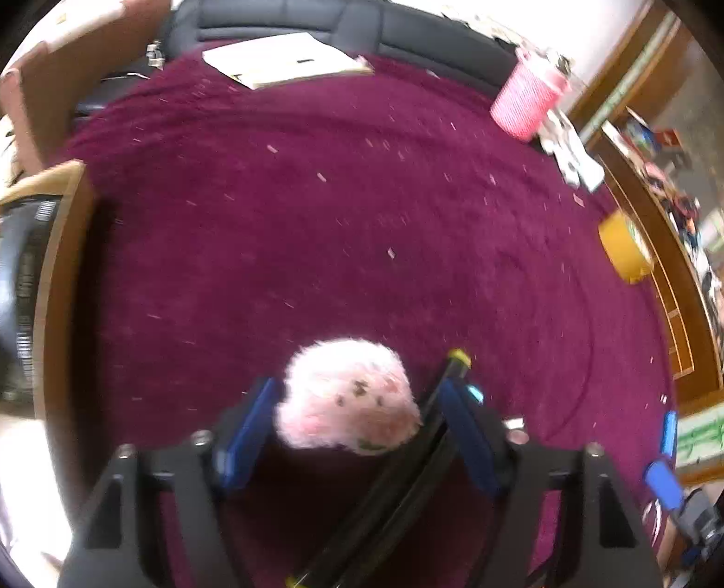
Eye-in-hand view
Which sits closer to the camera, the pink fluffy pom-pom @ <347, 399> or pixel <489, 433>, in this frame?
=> Pixel <489, 433>
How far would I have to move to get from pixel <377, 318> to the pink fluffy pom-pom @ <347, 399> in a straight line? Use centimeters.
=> About 6 cm
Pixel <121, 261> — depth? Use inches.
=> About 5 in
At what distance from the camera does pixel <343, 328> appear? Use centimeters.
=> About 15 cm
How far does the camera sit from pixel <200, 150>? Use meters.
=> About 0.18 m
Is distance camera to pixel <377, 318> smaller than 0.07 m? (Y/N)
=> N
